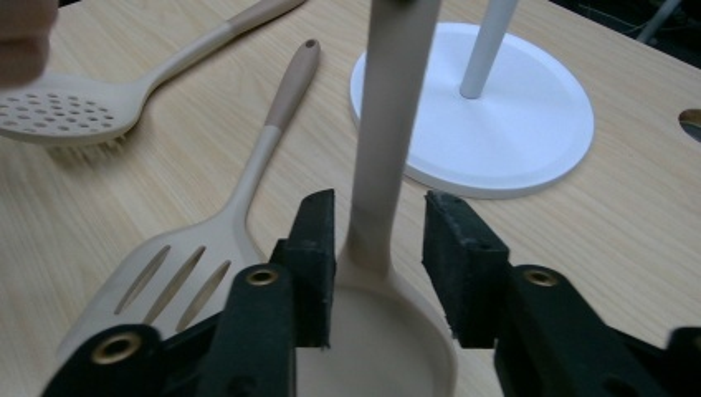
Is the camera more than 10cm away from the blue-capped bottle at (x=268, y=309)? There isn't a blue-capped bottle in this view.
